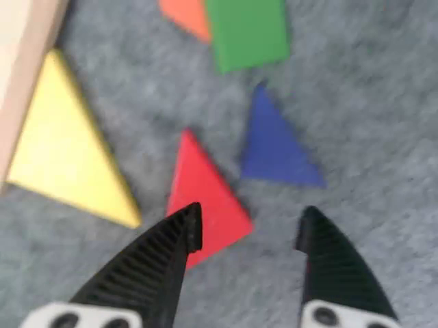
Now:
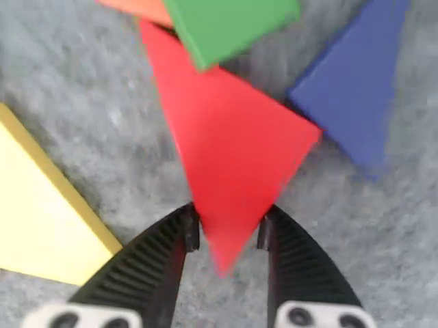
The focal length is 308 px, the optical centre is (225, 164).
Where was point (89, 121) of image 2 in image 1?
[128, 88]
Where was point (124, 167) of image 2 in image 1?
[142, 128]
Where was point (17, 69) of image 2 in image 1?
[86, 37]
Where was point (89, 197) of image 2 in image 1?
[108, 145]
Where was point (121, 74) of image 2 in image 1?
[161, 61]
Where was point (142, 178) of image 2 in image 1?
[153, 140]
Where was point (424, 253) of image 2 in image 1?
hidden
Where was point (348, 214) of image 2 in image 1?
[290, 198]
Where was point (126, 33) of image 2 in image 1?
[173, 35]
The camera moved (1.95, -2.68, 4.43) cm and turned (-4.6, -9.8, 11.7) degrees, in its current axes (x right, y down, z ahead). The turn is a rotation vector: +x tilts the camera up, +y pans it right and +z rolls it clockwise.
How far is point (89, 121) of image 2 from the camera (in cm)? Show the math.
In image 1: (128, 88)
Lens distortion: small
With the camera's turn undone = (128, 88) rotated by (4.6, 9.8, -11.7) degrees = (166, 81)
Parallax in x = 166 − 89 = 77 px
Pixels from centre = 166 − 225 = -59 px
Depth = (focal length × move right − pixels from centre × move ahead) ÷ parallax = (308 × 1.95 − (-59) × 4.43) ÷ 77 = (600.6 − (-261.37)) ÷ 77 = 861.97 ÷ 77 = 11.2 cm
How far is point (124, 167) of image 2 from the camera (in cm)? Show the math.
In image 1: (142, 128)
Lens distortion: small
With the camera's turn undone = (142, 128) rotated by (4.6, 9.8, -11.7) degrees = (188, 116)
Parallax in x = 188 − 124 = 64 px
Pixels from centre = 188 − 225 = -37 px
Depth = (focal length × move right − pixels from centre × move ahead) ÷ parallax = (308 × 1.95 − (-37) × 4.43) ÷ 64 = (600.6 − (-163.91)) ÷ 64 = 764.51 ÷ 64 = 11.9 cm
